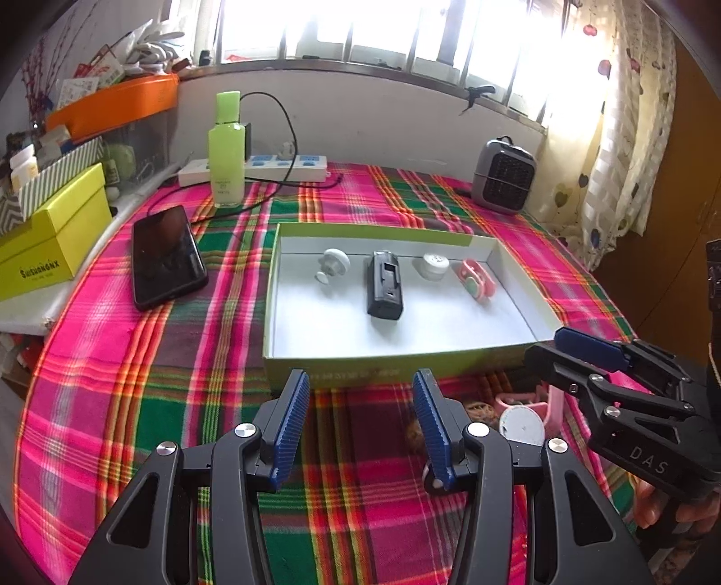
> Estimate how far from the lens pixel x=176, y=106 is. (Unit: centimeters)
38.9 centimeters
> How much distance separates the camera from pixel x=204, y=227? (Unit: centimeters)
28.2 centimeters
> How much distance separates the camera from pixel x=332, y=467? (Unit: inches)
5.4 inches
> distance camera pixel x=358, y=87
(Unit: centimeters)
46.1 centimeters
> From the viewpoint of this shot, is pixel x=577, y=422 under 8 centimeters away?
No
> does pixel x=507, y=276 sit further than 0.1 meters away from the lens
Yes
